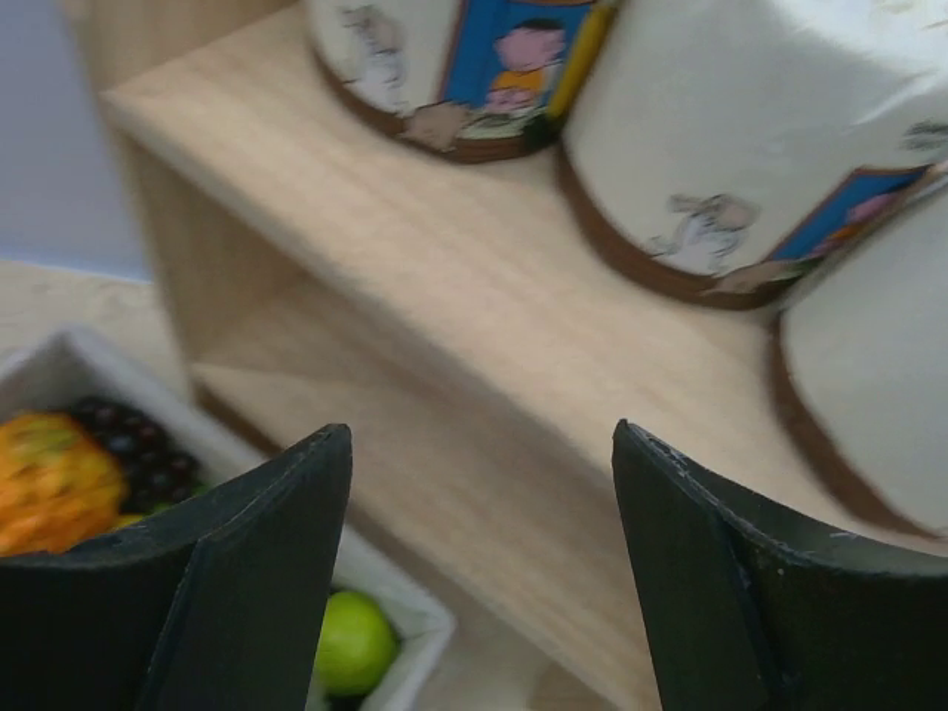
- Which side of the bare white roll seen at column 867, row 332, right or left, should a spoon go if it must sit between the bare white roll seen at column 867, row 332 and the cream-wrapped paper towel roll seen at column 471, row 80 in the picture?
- left
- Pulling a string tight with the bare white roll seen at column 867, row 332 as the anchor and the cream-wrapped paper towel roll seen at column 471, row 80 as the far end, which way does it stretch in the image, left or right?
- left
